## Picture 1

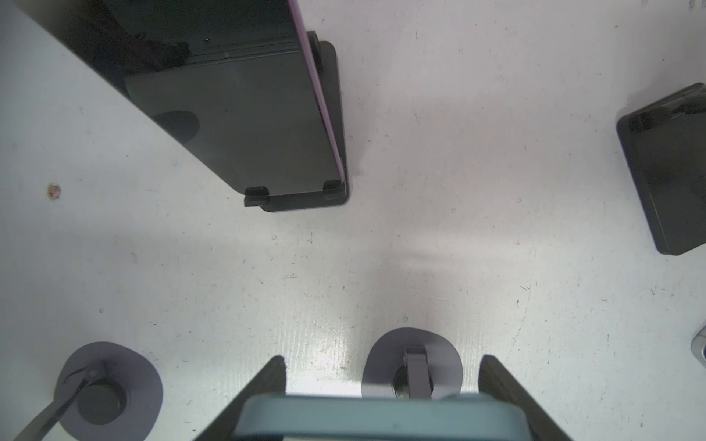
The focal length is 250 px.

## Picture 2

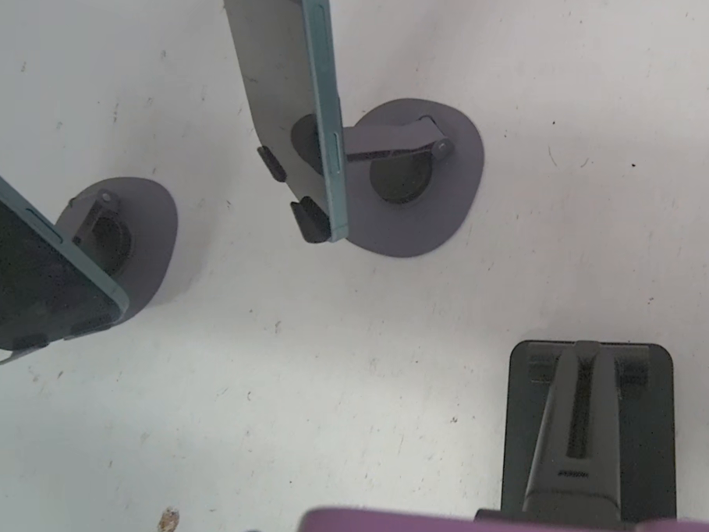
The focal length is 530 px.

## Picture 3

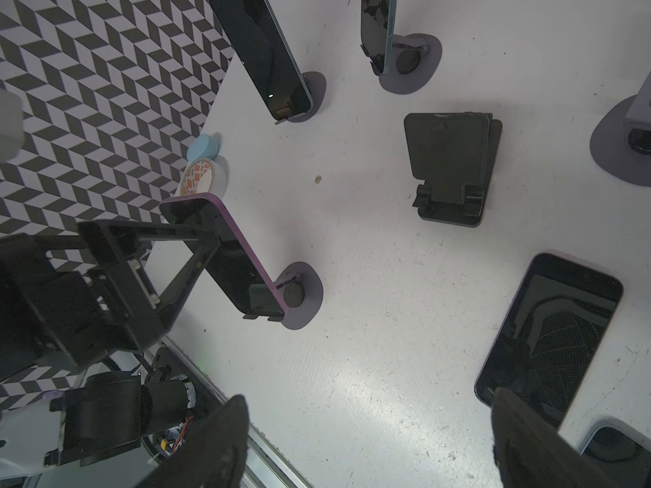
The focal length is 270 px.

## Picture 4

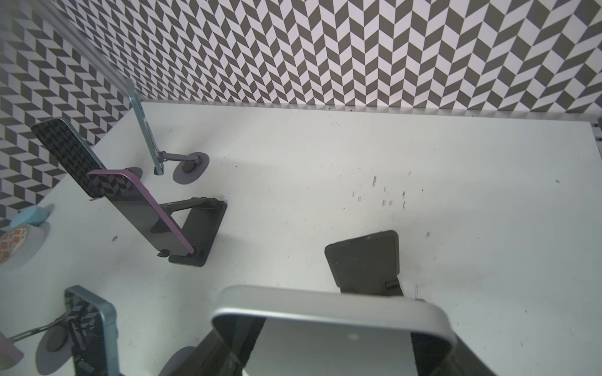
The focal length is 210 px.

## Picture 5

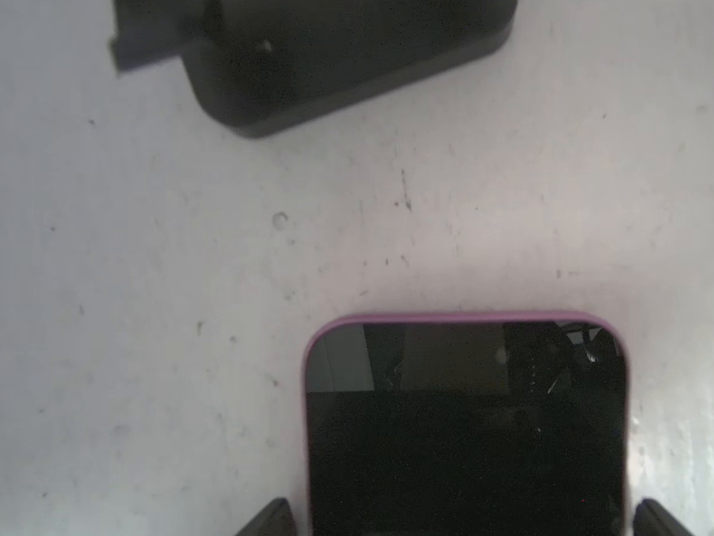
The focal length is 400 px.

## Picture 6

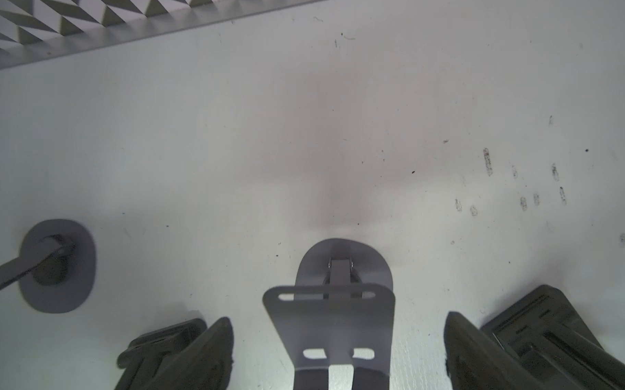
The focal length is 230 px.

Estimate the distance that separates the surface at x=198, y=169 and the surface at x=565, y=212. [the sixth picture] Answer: Roughly 31.6 centimetres.
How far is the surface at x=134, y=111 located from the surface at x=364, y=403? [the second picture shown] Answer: Straight line: 23.3 centimetres.
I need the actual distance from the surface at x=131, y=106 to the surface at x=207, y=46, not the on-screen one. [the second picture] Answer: 5.7 centimetres
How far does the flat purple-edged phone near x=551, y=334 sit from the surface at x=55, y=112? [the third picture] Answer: It comes to 70.5 centimetres.
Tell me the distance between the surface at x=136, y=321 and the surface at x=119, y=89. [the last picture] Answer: Around 20.6 centimetres, point to point.
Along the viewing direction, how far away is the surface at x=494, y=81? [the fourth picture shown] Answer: The depth is 35.6 centimetres.
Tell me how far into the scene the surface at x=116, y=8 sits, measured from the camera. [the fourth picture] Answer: It's 47.2 centimetres away.
